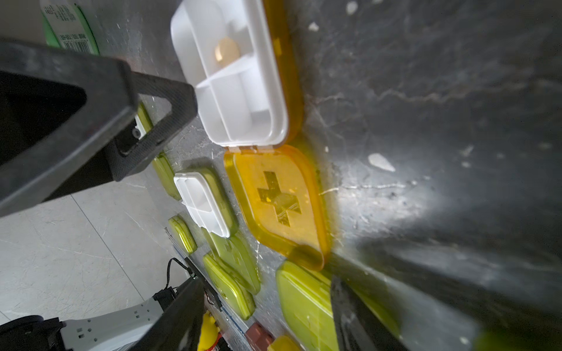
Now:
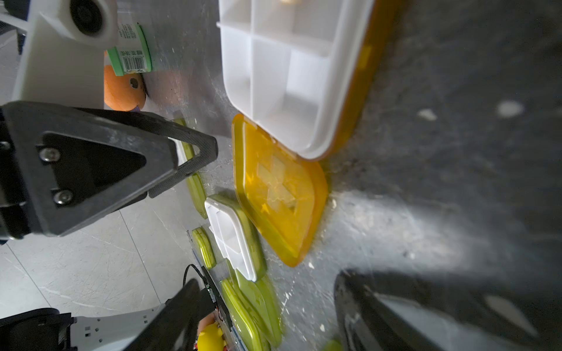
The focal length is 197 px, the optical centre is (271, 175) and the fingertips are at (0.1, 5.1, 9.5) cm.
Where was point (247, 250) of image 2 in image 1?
[217, 207]
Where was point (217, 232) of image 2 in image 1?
[190, 202]
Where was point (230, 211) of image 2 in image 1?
[197, 175]
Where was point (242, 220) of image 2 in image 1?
[209, 181]
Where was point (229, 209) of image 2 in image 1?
[196, 173]
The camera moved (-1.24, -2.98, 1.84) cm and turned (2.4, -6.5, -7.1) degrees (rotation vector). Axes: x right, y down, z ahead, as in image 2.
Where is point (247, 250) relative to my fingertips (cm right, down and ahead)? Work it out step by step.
In image 1: (217, 207)
Lens distortion: small
With the camera's turn undone = (217, 207) rotated by (-2.4, 6.5, 7.1) degrees = (236, 209)
Shift in y = 209 − 250 = -41 px
Pixels from centre = 209 − 175 = 34 px
Depth = (focal length × move down − pixels from centre × move ahead) ÷ shift = (197 × (-2.98) − 34 × 1.84) ÷ (-41) = (-587.06 − 62.56) ÷ (-41) = -649.62 ÷ (-41) = 15.8 cm
Right of the camera ≈ -1.9 cm
Down from the camera ≈ 5.6 cm
From the fingertips = (right, down, depth) − fingertips = (-1.9, 5.6, 15.8) − (0.1, 5.1, 9.5) = (-2.0, 0.5, 6.3) cm
Between the fingers? no
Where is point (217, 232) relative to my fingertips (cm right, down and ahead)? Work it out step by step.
In image 1: (190, 202)
Lens distortion: small
With the camera's turn undone = (190, 202) rotated by (-2.4, 6.5, 7.1) degrees = (212, 201)
Shift in y = 201 − 232 = -31 px
Pixels from centre = 201 − 175 = 26 px
Depth = (focal length × move down − pixels from centre × move ahead) ÷ shift = (197 × (-2.98) − 26 × 1.84) ÷ (-31) = (-587.06 − 47.84) ÷ (-31) = -634.9 ÷ (-31) = 20.5 cm
Right of the camera ≈ -5.5 cm
Down from the camera ≈ 5.5 cm
From the fingertips = (right, down, depth) − fingertips = (-5.5, 5.5, 20.5) − (0.1, 5.1, 9.5) = (-5.6, 0.4, 11.0) cm
Between the fingers? no
